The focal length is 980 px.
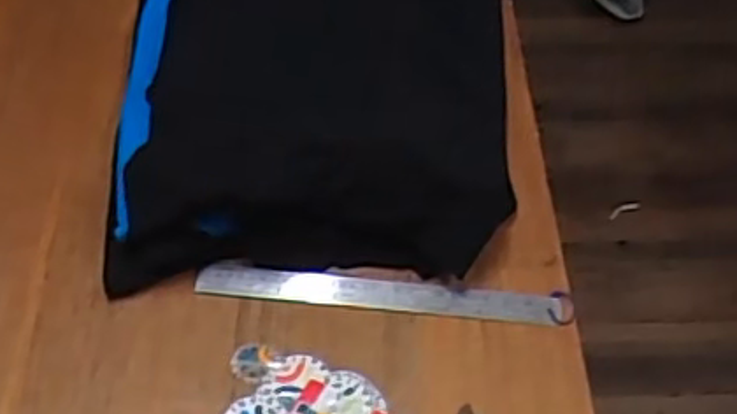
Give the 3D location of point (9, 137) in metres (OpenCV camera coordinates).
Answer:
(-0.356, -0.069, 1.007)

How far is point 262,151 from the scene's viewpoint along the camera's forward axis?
0.856 meters

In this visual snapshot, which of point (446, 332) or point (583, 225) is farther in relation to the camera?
point (583, 225)

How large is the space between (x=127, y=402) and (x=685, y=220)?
1.449 metres

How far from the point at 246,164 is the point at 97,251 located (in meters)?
0.168

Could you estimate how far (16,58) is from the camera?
1.071 metres

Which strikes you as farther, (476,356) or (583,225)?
(583,225)

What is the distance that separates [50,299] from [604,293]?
119.6 cm

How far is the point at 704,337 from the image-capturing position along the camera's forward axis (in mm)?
1786

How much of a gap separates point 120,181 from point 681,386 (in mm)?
1172

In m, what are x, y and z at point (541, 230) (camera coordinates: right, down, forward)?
(0.169, 0.023, 0.946)

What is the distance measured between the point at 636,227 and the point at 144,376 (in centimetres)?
134.0

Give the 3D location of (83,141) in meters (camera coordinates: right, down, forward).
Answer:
(-0.292, -0.068, 1.033)

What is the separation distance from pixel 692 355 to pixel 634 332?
11.2 centimetres

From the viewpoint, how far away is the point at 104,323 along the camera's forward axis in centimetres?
86.9

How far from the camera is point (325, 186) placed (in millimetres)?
845

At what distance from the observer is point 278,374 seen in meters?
0.838

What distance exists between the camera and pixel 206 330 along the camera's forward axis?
34.08 inches

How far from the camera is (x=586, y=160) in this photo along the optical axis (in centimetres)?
203.8

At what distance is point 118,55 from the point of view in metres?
1.104
